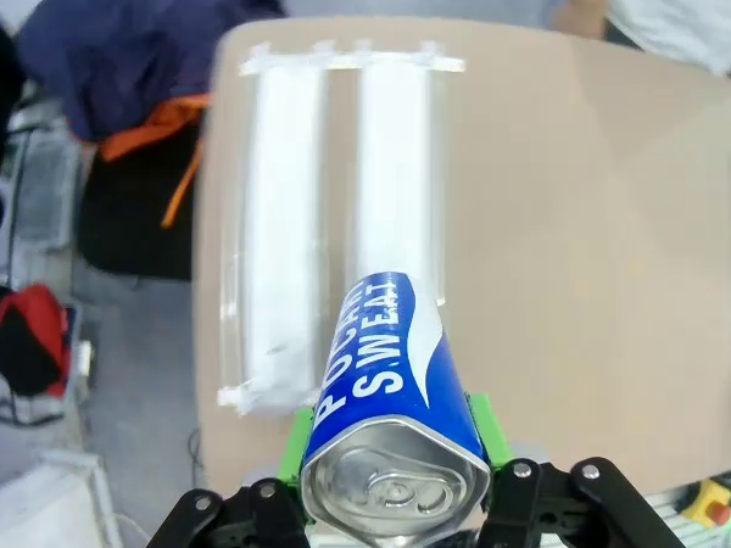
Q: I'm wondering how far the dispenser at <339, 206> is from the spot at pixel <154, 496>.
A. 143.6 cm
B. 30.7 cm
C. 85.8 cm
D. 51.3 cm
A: A.
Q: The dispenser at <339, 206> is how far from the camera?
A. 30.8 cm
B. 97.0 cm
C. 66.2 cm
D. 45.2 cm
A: D.
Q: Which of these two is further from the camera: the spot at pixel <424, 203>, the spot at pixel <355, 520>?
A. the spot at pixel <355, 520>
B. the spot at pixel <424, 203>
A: B.
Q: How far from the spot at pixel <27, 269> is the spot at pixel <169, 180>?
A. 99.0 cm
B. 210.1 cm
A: A.
